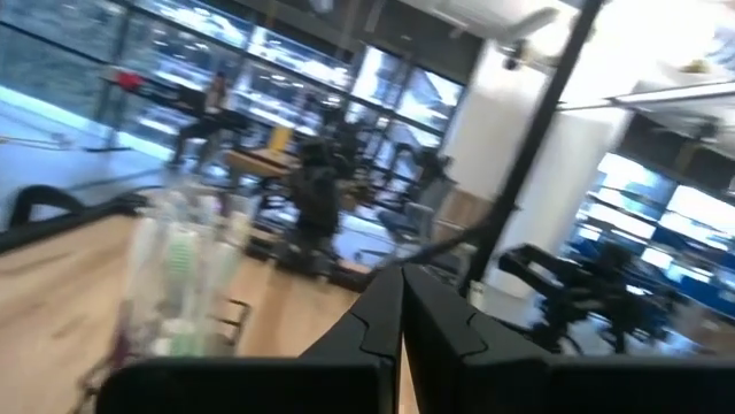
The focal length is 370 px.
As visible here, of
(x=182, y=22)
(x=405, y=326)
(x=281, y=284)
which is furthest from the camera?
(x=182, y=22)

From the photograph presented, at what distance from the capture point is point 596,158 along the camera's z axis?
410.4cm

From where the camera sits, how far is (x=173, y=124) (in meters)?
4.073

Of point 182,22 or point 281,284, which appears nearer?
point 281,284

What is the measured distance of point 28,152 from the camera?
309.2 cm

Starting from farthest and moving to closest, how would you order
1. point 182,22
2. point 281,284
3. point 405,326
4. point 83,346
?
point 182,22
point 281,284
point 83,346
point 405,326

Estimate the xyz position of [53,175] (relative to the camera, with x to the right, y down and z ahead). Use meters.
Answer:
(-2.433, -0.271, 2.829)

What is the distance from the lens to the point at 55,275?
1.500 ft

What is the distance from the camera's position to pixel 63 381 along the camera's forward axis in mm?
324

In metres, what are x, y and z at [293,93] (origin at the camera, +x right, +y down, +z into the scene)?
(-0.849, -1.298, 4.132)

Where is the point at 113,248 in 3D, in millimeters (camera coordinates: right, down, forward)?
(-397, 59, 571)

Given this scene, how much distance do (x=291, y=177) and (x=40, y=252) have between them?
1.148 feet

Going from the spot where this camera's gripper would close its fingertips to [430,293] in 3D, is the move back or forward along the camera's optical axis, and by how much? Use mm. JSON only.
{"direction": "back", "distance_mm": 26}

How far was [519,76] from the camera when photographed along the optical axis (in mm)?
4201

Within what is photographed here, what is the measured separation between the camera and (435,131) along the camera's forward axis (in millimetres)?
4294

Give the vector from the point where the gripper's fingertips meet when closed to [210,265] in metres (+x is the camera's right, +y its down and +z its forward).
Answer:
(-0.114, 0.016, 0.132)

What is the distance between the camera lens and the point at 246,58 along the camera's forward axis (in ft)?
13.286

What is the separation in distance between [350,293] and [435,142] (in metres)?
3.774

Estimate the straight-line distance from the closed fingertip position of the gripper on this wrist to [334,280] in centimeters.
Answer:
68.0

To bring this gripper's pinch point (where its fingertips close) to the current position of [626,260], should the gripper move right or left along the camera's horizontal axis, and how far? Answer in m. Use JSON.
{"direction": "right", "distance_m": 0.519}

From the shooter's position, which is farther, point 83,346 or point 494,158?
point 494,158

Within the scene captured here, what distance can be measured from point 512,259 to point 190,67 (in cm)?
415.7

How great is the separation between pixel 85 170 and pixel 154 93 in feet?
3.994

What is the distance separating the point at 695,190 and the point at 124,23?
656.6 cm

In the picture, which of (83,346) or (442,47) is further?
(442,47)

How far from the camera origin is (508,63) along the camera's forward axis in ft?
13.752

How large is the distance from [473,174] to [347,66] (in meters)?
1.914
